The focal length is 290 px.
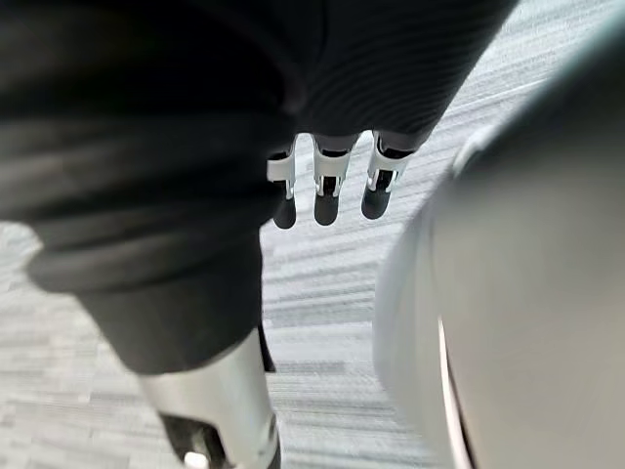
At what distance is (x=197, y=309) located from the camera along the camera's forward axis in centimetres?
6.2

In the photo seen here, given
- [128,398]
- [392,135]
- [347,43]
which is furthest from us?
[128,398]

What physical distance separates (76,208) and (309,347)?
1.979 feet

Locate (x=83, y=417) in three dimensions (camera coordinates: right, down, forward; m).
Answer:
(-0.651, 0.504, 0.861)

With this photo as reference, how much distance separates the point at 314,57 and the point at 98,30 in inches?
1.53

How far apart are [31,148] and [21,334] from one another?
5.143 feet

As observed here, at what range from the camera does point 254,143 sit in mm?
57

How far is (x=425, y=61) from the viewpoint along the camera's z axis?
0.067m

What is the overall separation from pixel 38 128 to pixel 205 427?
0.068m

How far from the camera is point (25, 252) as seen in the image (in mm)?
1295

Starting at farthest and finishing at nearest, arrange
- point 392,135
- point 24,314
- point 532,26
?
point 24,314, point 532,26, point 392,135

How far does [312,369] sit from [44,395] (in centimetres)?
99.5

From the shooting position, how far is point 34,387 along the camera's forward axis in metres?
1.007

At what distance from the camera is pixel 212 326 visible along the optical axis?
65mm

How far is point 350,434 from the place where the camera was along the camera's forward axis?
53.2 centimetres

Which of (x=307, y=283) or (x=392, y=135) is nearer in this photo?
(x=392, y=135)

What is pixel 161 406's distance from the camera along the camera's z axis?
69mm

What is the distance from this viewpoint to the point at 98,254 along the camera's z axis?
5.2 centimetres

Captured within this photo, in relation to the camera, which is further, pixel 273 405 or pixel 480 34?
pixel 273 405

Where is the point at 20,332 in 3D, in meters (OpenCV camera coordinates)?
(-1.116, 0.339, 1.145)

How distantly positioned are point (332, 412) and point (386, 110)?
0.589m

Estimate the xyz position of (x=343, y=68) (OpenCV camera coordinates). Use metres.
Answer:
(0.009, -0.041, 0.067)
